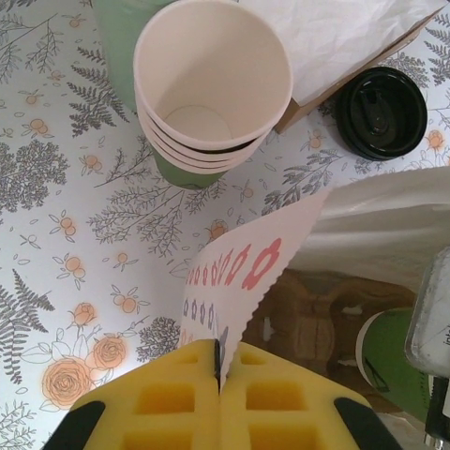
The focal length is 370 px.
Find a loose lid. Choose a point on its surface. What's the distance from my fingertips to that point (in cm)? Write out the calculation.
Where the fingertips would meet: pixel (219, 359), depth ≈ 9.4 cm
Loose lid: pixel (381, 111), depth ≈ 37.1 cm
Ahead = object depth − fingertip depth = 37.1 − 9.4 = 27.7 cm
Right of the fingertips ≈ 17.1 cm
Down from the fingertips ≈ -15.1 cm
Total distance = √(ahead² + right² + down²) = √(27.7² + 17.1² + (-15.1)²) = 35.9 cm
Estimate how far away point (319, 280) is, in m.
0.307
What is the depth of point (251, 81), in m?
0.237
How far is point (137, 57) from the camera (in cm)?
19.2
